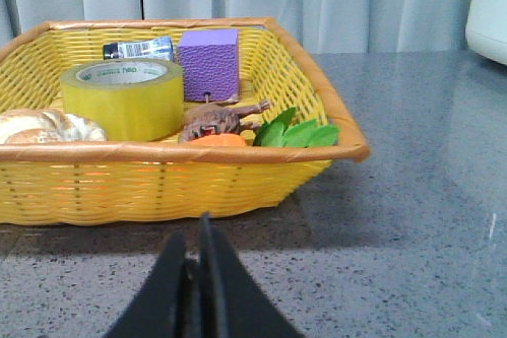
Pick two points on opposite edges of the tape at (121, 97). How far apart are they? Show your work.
Real span ~ 10.3 cm
Opposite edges: (63, 99), (183, 99)
Span in the image = 183 - 63 = 120 px
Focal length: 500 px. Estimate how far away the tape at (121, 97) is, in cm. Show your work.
Depth = focal length * real span / span in the image = 500 * 10.3 / 120 = 42.9 cm
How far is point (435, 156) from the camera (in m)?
0.40
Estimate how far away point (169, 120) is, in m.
0.43
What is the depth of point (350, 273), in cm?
26.9
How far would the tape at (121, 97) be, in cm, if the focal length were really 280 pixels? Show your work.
Depth = focal length * real span / span in the image = 280 * 10.3 / 120 = 24.0 cm
